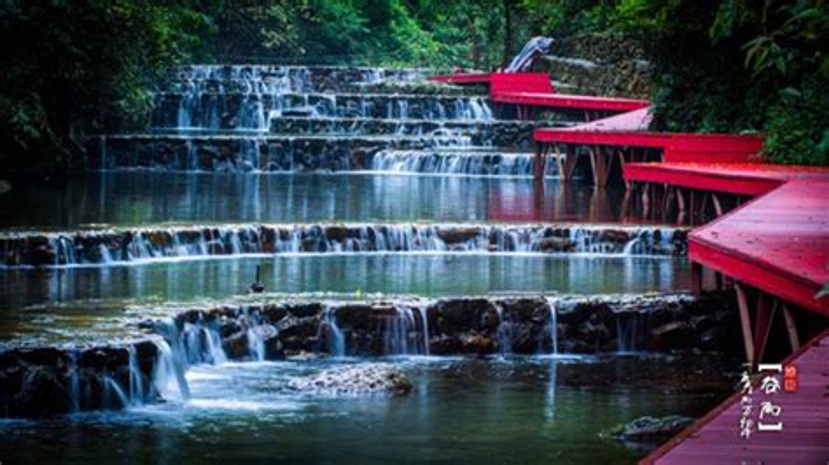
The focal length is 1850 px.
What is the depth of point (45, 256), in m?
24.47
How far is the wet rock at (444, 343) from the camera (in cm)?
2039.1
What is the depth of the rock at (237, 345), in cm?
1965.6
